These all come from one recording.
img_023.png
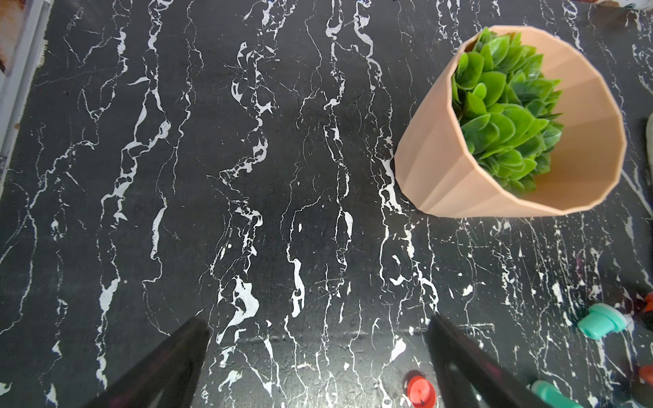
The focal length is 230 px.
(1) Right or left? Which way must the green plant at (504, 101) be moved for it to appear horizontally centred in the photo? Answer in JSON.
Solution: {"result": "left"}
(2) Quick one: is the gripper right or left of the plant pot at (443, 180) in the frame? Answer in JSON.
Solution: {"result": "left"}
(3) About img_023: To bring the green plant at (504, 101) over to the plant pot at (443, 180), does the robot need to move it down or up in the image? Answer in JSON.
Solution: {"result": "down"}
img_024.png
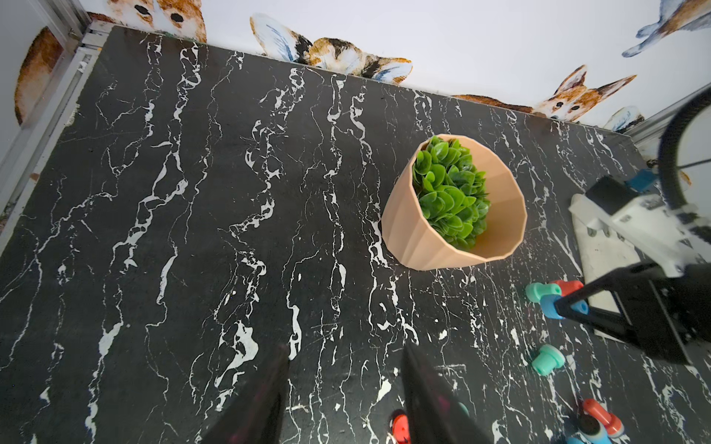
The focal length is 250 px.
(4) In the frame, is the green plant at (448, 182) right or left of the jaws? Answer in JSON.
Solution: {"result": "right"}
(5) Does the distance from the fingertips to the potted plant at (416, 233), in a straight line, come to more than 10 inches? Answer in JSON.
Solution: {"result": false}
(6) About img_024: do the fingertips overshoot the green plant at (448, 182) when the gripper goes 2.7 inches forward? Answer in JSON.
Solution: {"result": false}
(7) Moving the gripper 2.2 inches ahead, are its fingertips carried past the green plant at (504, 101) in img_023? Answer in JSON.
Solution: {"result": false}
